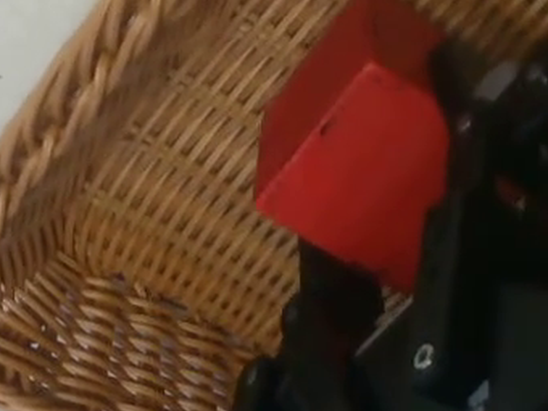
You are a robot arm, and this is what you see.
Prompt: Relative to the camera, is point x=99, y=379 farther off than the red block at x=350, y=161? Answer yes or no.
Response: yes

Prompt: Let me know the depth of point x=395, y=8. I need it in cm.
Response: 26.4

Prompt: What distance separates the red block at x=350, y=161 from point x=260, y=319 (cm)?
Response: 12.4

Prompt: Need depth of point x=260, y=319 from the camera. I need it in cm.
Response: 34.9

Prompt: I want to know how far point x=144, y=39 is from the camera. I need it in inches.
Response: 9.2

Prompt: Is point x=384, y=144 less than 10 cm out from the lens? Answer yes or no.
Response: no

